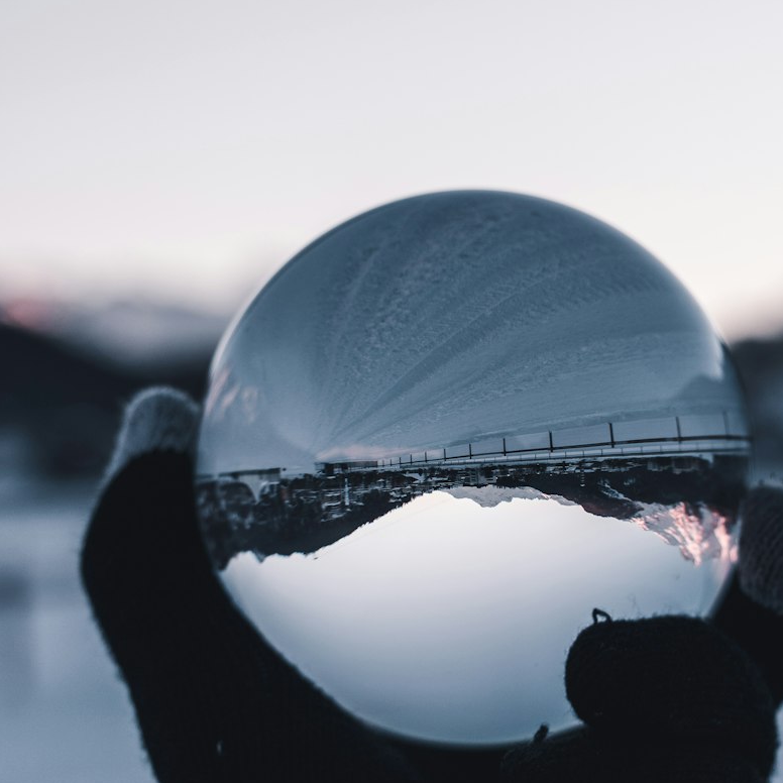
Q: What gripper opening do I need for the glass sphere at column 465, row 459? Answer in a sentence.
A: A grasp on the glass sphere at column 465, row 459 requires a jaw opening of about 79 mm.
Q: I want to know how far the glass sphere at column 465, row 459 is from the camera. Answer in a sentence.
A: In this image, the depth of the glass sphere at column 465, row 459 is roughly 213 mm.
